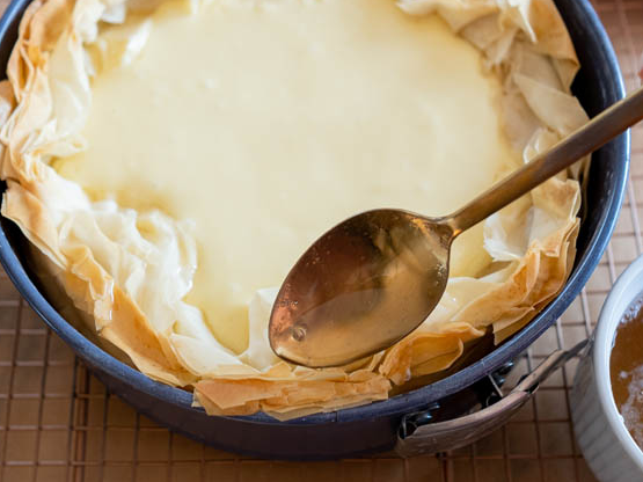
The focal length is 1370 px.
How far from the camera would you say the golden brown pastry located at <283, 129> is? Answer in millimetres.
roughly 506 millimetres
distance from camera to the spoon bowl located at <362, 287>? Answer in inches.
roughly 17.9 inches
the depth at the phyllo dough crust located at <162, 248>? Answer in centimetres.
roughly 48.0 centimetres
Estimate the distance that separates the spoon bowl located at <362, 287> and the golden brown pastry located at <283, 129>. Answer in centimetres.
roughly 7.9 centimetres
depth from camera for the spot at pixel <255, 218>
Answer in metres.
roughly 0.486 metres
